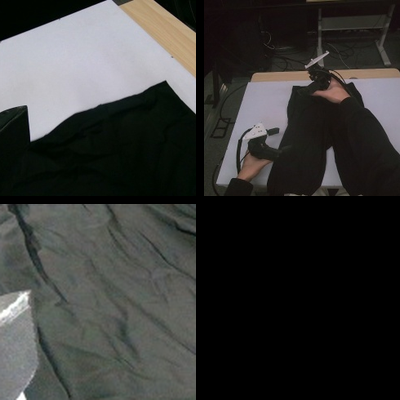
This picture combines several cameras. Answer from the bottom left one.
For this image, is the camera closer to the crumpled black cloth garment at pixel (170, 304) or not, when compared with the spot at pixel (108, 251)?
yes
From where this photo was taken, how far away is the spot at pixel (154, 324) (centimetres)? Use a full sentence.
In camera coordinates, the spot at pixel (154, 324) has a depth of 19.3 cm.
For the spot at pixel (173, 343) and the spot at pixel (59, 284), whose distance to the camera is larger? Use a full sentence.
Between the spot at pixel (173, 343) and the spot at pixel (59, 284), the one lying at greater depth is the spot at pixel (59, 284).
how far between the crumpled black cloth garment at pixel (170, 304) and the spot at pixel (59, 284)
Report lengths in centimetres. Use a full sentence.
The vector from the crumpled black cloth garment at pixel (170, 304) to the spot at pixel (59, 284) has a length of 6.8 cm.
